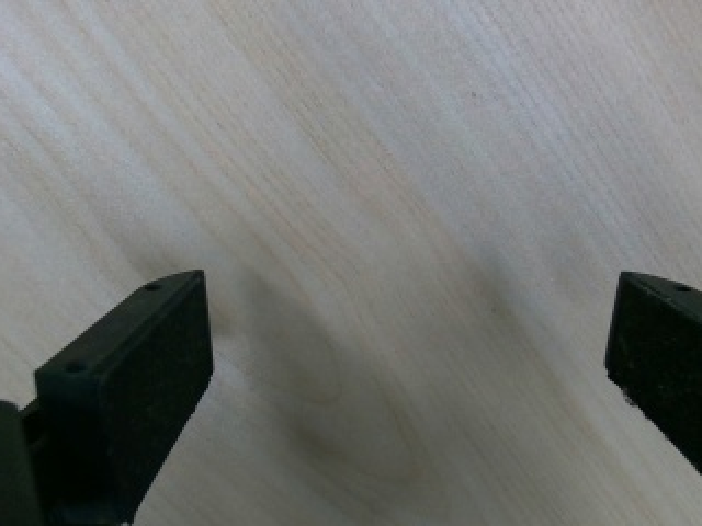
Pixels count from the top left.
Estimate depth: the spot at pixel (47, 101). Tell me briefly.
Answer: It's roughly 10.1cm from the lens.
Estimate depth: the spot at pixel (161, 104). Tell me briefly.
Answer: It's roughly 10.2cm from the lens.
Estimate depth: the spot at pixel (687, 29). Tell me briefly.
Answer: It's roughly 10.9cm from the lens.
